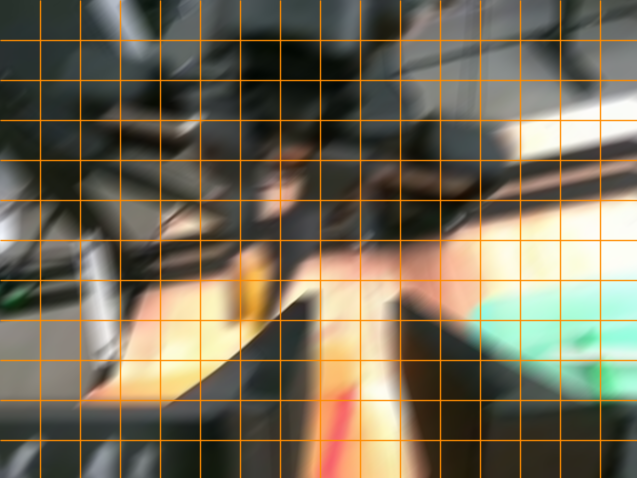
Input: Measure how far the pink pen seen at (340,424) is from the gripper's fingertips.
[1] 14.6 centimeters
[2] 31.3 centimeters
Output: 2
